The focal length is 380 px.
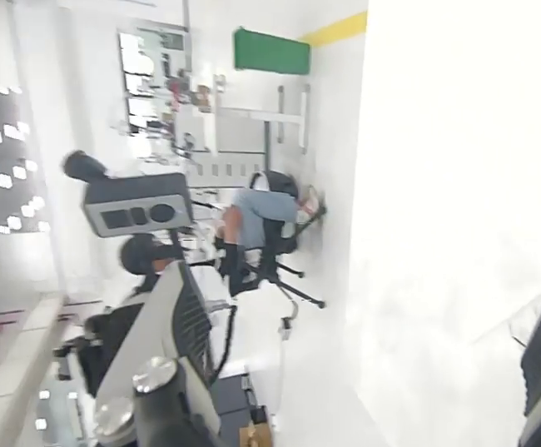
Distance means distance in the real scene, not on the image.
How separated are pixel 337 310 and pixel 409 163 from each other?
2099mm

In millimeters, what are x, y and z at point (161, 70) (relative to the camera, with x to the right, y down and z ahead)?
(-1644, -2534, 6997)

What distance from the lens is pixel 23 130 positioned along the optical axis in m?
7.353

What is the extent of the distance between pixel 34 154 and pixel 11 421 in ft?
13.305

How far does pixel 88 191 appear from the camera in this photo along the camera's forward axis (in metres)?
0.303

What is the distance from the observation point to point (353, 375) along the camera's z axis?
1.672 ft

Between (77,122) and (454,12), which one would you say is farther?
(77,122)

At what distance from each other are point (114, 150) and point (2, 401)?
399.8 centimetres

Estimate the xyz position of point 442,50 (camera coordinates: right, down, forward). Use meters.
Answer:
(0.156, -0.157, 0.310)

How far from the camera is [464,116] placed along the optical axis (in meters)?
0.283

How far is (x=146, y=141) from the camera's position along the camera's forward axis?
22.600 ft

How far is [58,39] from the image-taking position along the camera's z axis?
7012 mm

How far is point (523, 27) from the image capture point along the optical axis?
0.736 ft

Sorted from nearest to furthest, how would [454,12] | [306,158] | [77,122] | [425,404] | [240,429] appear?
[454,12]
[425,404]
[306,158]
[240,429]
[77,122]

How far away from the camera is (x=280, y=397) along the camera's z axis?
13.029 feet

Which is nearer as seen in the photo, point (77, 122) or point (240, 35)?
point (240, 35)

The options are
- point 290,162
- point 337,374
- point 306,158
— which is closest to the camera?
point 337,374

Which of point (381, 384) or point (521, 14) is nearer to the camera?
point (521, 14)

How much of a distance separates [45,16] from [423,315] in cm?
802.4

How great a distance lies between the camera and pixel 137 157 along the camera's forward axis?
703.6cm

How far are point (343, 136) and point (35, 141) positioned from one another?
21.828 feet

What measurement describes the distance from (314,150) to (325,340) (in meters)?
1.336

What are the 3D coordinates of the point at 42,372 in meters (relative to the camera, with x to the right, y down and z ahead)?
(-3.400, 2.391, 6.980)
